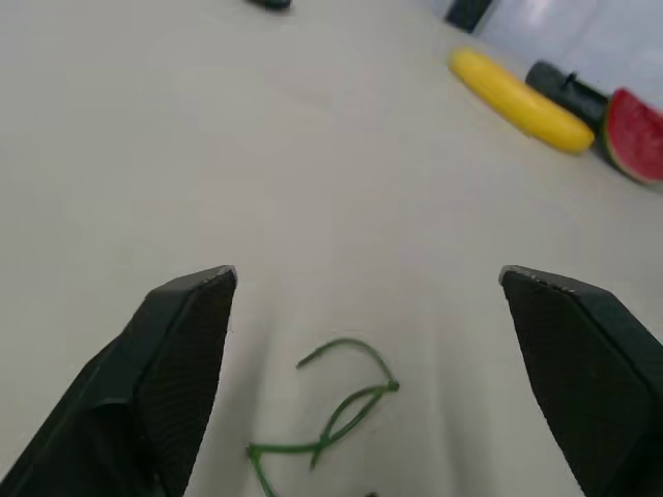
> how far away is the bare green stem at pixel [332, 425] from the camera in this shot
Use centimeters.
13.3 cm.
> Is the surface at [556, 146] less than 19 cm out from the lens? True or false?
False.
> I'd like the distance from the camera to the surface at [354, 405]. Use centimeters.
14.0 cm.
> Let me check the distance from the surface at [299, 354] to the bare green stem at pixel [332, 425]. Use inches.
1.0 in.
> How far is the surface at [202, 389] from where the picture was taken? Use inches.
3.0 in.
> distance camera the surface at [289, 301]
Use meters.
0.156 m.
